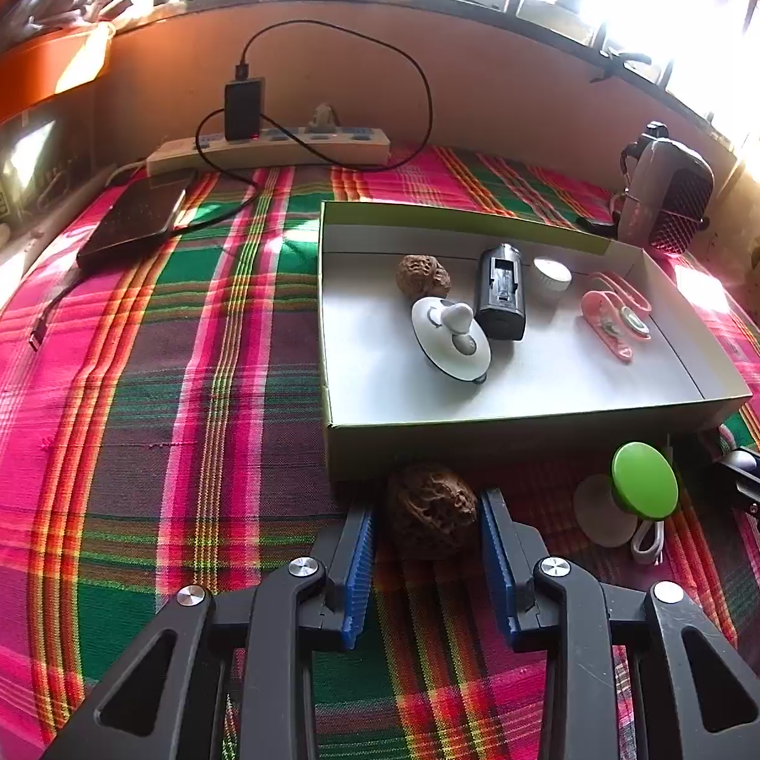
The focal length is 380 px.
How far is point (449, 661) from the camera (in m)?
0.100
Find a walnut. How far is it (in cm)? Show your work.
Location: (421, 275)
Opposite edges: (396, 278), (449, 278)
Span in the image = 449 - 396 = 53 px
True span ≈ 2.7 cm
Distance = focal length × true span / span in the image = 380 × 2.7 / 53 = 19.4 cm
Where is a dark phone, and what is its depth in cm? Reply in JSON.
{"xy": [141, 220], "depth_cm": 19.1}
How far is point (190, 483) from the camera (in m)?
0.117
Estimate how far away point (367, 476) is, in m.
0.130
